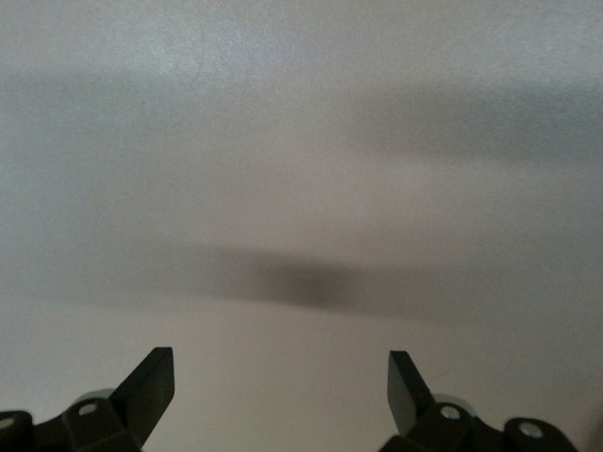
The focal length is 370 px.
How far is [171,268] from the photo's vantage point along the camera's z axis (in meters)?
0.229

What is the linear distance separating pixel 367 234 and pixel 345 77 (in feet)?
0.269

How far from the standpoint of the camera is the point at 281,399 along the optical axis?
0.846 feet

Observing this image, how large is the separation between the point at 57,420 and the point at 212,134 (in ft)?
0.457

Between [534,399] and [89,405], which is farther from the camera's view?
[534,399]

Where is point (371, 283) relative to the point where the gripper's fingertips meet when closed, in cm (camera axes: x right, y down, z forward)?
(5.0, -3.1, 5.0)

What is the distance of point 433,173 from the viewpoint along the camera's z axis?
7.33 inches

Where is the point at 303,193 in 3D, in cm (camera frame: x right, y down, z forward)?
(0.0, -2.0, 19.9)

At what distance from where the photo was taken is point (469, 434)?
0.097 meters

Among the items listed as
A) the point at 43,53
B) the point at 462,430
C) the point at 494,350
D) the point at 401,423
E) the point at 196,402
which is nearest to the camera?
the point at 462,430

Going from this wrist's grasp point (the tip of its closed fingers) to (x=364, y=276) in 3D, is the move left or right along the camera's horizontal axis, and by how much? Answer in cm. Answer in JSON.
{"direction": "right", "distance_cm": 4.5}

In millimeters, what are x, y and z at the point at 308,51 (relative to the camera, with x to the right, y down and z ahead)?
(2, -85, 172)

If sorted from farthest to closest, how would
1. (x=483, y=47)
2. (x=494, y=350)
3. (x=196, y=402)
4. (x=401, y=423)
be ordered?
(x=196, y=402), (x=494, y=350), (x=483, y=47), (x=401, y=423)

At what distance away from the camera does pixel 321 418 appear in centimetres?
26.0

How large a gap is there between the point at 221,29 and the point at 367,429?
0.266 metres

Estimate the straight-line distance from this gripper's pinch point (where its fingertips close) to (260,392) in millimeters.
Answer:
109

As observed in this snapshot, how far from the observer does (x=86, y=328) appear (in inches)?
10.14

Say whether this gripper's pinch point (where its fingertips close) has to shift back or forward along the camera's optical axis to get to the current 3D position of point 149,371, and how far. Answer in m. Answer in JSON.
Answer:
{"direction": "back", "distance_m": 0.033}

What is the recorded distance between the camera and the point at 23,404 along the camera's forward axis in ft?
0.976

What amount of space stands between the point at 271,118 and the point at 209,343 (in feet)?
0.508

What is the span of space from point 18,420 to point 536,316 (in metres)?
0.239

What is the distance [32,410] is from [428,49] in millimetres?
387

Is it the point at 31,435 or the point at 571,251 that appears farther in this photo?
the point at 571,251

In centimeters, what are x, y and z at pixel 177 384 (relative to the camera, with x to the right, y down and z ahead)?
(-9.3, 11.3, 26.6)

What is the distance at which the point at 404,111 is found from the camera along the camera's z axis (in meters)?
0.177

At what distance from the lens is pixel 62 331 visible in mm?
262

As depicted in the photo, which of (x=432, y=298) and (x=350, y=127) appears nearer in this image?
(x=350, y=127)
